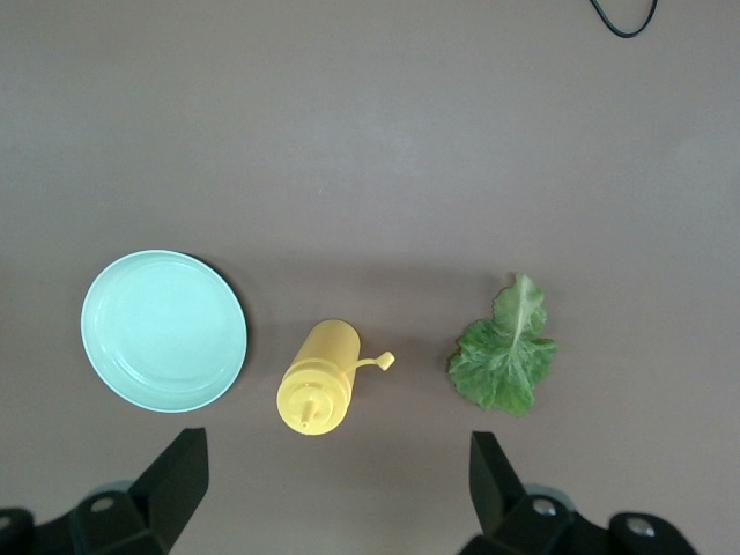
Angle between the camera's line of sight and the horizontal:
80°
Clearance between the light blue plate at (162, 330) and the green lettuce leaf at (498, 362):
0.242 m
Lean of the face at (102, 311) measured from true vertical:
63°
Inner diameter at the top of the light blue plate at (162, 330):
0.187 m
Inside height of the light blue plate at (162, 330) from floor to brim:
0.018 m
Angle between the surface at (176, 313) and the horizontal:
1°
